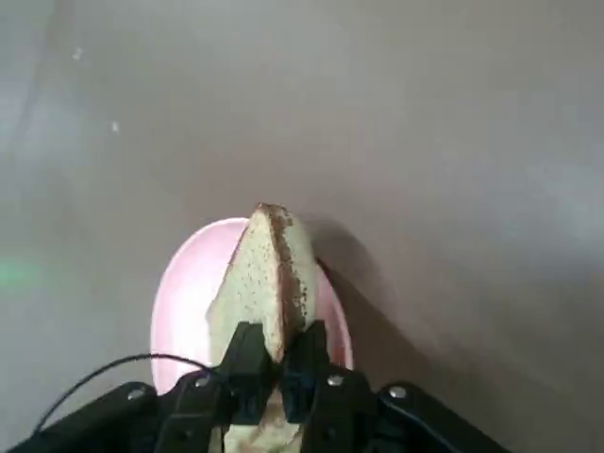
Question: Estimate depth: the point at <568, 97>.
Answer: 18.9 cm.

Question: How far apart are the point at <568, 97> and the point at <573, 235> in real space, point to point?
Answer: 7.2 cm.

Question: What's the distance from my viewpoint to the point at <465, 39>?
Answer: 22.0 cm.

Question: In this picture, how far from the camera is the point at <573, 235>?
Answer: 18.3 cm.

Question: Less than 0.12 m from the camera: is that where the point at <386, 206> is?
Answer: No.

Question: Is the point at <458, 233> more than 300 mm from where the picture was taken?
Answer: No.

